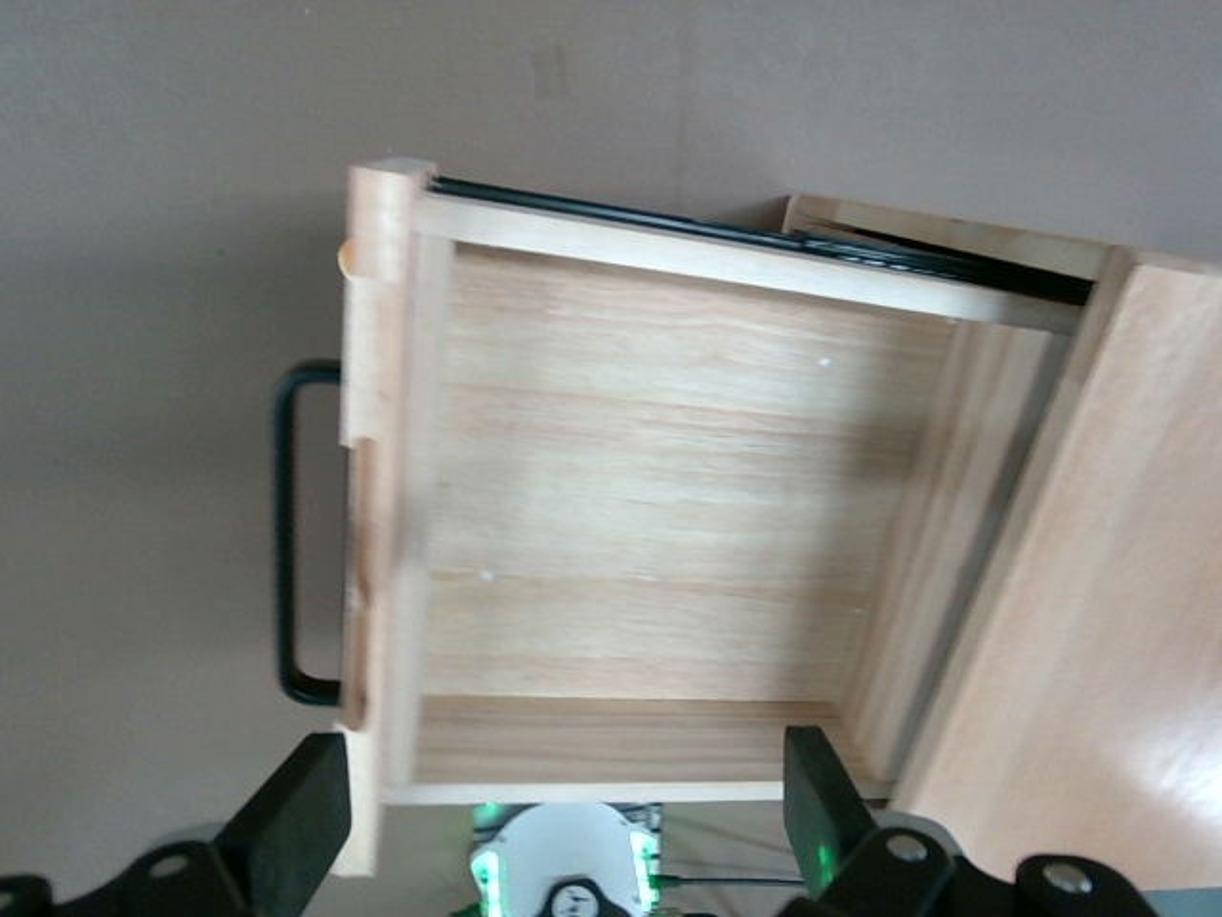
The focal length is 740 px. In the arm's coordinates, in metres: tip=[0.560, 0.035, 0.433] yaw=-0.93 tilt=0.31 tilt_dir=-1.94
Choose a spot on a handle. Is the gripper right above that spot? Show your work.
Handle: pixel (319, 692)
Where the gripper would land: (512, 392)
Error right in the image ≈ -0.101 m
Error up in the image ≈ -0.120 m
Image right, in the arm's axes = (cos(yaw), sin(yaw)) = (cos(-0.93), sin(-0.93)) = (0.598, -0.802)
Image up, in the arm's axes = (-sin(yaw), cos(yaw)) = (0.802, 0.598)
Move = error right × image right + error up × image up = -0.101 × (0.598, -0.802) + (-0.120) × (0.802, 0.598) = (-0.157, 0.009) m
Target = tip + move = (0.560, 0.035) + (-0.157, 0.009) = (0.403, 0.044) m
Length of the move = √((-0.157)² + 0.009²) = 0.157 m
Lined up (within 0.02 m)? 0.157 ≥ 0.02, so no
